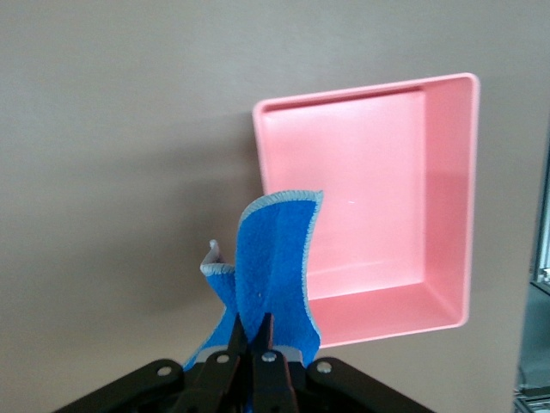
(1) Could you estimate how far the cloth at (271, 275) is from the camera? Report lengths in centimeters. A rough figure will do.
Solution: 17 cm
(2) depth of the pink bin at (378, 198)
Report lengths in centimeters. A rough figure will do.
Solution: 49 cm
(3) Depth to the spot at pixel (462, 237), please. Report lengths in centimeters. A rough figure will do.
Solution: 43 cm
